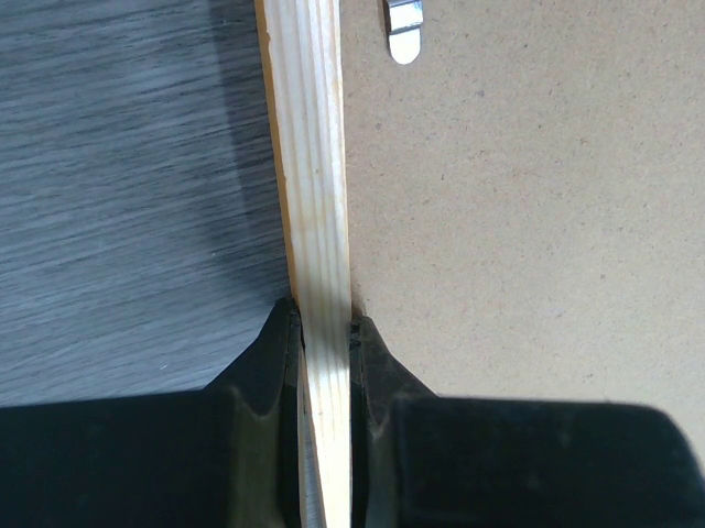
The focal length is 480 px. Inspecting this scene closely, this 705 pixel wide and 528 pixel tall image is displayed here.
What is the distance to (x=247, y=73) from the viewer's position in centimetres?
11.0

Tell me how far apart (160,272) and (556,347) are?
6.11 inches

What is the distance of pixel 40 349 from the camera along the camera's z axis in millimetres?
135

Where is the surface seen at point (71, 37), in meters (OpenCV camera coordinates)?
(-0.058, -0.047, 0.096)

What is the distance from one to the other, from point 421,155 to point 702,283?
0.14 metres

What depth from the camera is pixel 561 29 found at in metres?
0.12

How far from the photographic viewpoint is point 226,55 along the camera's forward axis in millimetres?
107

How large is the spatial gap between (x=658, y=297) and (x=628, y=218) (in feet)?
0.17

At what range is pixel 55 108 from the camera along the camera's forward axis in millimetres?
102

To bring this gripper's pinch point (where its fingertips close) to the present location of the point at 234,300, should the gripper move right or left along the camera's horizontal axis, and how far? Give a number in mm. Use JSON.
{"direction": "left", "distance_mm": 30}

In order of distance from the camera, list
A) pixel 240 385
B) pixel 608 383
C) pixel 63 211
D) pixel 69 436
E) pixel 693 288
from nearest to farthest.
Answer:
pixel 69 436 < pixel 240 385 < pixel 63 211 < pixel 693 288 < pixel 608 383

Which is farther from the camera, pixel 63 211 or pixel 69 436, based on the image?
pixel 63 211

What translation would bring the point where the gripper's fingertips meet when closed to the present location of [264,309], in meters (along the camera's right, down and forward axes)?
(-0.022, -0.004, 0.001)

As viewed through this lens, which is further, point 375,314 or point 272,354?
point 375,314

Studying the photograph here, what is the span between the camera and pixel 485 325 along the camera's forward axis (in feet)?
0.58

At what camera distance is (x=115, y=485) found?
0.03 m

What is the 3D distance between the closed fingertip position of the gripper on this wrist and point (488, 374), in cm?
8.2

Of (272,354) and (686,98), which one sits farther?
(686,98)

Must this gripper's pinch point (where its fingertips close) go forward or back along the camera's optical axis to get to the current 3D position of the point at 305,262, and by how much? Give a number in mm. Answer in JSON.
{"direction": "back", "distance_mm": 18}

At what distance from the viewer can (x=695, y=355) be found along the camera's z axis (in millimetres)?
227

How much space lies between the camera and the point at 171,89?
107mm

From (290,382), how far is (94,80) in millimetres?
78

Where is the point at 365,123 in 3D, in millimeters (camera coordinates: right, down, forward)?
(3, -36, 123)

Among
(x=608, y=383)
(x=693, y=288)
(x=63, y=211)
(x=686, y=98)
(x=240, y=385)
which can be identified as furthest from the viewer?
(x=608, y=383)

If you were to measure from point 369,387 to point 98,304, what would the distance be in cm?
8.9

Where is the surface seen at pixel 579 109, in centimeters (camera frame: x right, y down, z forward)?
(6.5, -4.4, 13.6)

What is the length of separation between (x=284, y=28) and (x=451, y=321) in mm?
113
